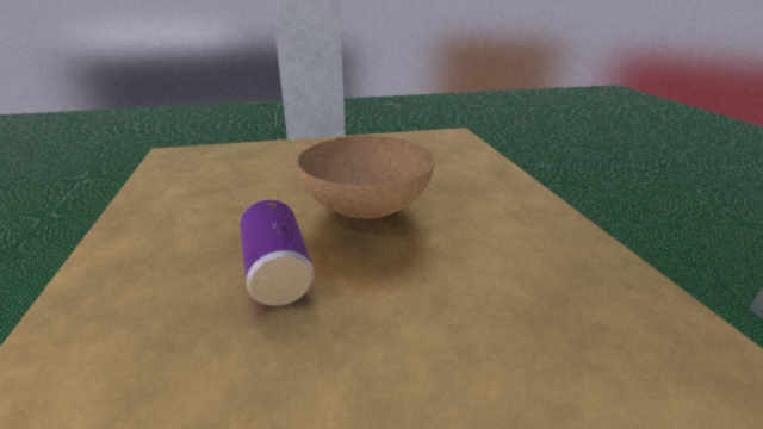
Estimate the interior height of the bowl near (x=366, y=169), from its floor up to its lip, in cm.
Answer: 7.3 cm
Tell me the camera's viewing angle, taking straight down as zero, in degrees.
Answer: 61°
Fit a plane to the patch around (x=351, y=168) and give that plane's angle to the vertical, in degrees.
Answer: 41°
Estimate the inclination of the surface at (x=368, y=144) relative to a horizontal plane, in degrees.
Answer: 80°
